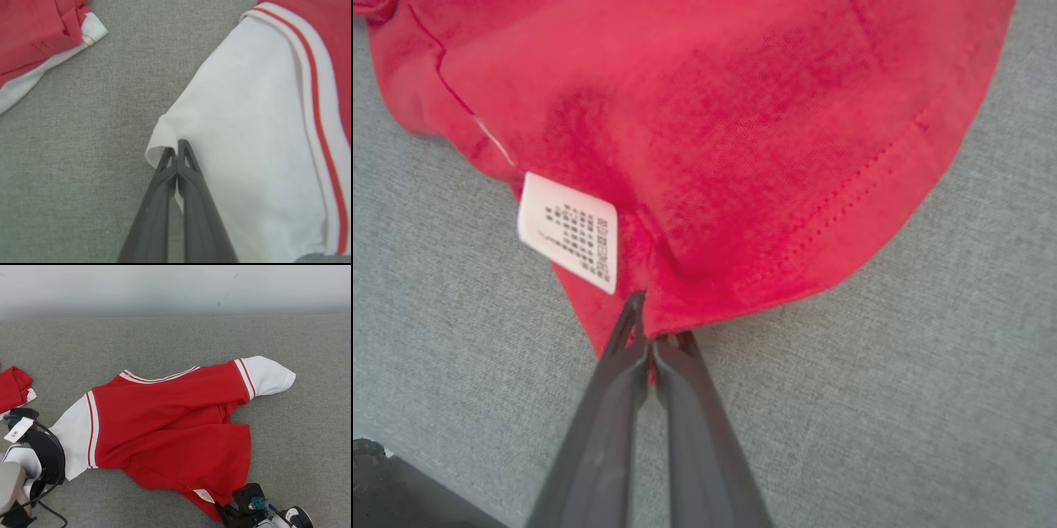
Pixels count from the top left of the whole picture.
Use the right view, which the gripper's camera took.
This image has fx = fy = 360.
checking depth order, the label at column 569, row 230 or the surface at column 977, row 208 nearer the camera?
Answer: The label at column 569, row 230
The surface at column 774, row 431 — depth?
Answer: Around 10.6 centimeters
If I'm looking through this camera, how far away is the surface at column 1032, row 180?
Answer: Around 11.3 centimeters
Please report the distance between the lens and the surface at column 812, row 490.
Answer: Around 10.5 centimeters
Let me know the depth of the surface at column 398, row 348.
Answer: Around 11.7 centimeters
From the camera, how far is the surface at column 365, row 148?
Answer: Around 12.3 centimeters
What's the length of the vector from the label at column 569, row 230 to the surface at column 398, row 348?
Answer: Around 9.1 centimeters
